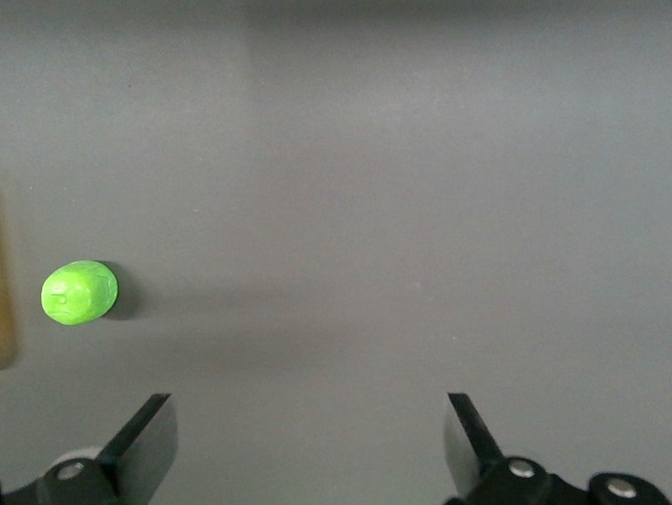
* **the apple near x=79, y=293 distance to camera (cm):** 52.2
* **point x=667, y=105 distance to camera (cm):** 53.2
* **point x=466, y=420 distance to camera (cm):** 12.9
